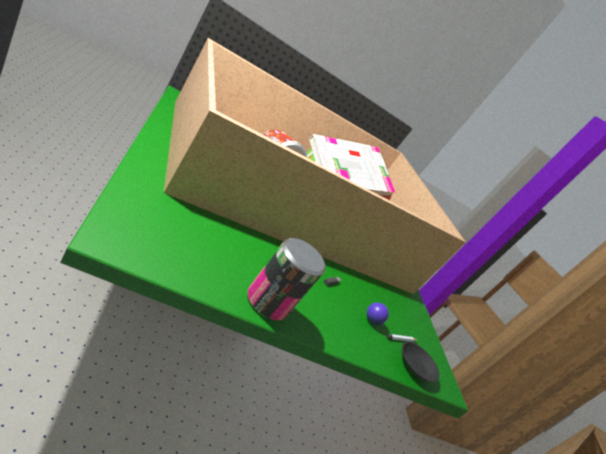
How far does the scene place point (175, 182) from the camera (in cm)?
76.2

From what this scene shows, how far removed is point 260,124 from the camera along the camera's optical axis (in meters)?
1.143

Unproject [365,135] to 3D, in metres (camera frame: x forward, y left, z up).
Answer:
(1.212, -0.167, 0.246)

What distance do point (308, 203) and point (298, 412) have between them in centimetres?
122.3

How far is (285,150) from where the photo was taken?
762 mm

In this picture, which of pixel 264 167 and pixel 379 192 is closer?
pixel 264 167

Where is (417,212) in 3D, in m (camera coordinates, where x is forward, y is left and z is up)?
(1.119, -0.282, 0.036)

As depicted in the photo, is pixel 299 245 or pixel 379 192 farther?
pixel 379 192

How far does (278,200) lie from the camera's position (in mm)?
820

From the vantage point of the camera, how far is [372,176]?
0.960 meters

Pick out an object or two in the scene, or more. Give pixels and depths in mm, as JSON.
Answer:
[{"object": "bowl", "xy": [420, 362], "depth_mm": 827}, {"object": "can", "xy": [285, 279], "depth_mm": 639}, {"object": "book", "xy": [354, 163], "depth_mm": 952}, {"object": "ball", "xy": [377, 313], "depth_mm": 816}]

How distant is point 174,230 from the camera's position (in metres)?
0.710

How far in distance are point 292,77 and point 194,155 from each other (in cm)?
72.5

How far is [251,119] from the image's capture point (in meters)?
1.131

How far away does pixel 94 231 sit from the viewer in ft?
1.995

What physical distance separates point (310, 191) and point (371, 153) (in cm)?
25.0

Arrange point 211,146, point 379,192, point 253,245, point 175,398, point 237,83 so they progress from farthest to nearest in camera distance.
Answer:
point 175,398
point 237,83
point 379,192
point 253,245
point 211,146

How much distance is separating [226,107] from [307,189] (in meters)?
0.411
